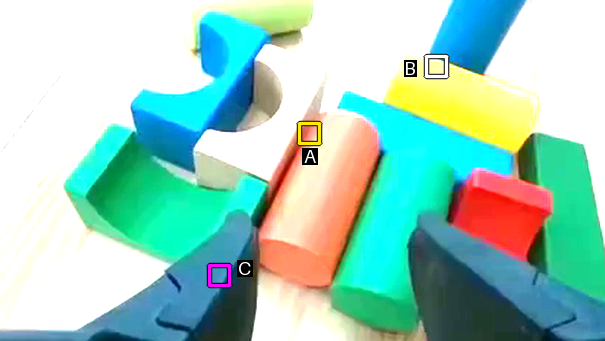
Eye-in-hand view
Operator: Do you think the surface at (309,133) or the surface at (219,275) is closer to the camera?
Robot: the surface at (219,275)
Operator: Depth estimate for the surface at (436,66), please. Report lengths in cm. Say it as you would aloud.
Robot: twenty-one centimetres
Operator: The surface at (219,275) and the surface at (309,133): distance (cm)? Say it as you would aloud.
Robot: eleven centimetres
